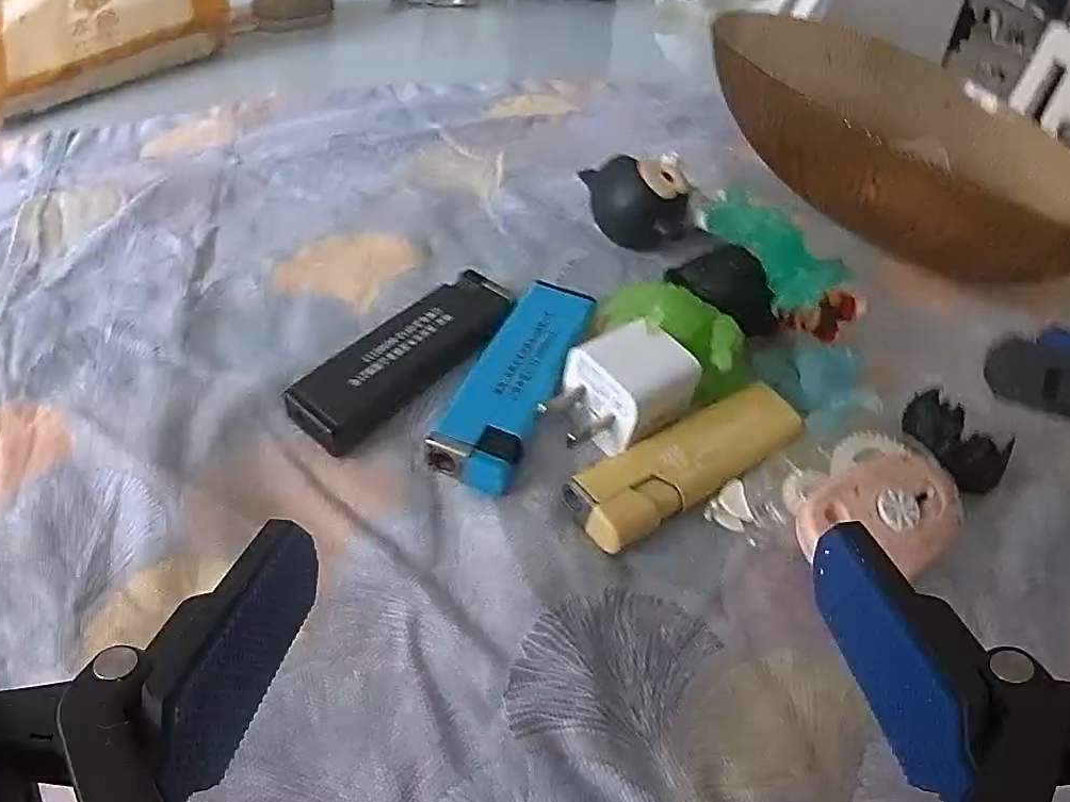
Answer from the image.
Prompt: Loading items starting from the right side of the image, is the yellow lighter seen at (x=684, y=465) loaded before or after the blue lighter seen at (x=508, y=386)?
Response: Before

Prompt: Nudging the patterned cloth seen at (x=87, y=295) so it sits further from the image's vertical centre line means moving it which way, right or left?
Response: Left

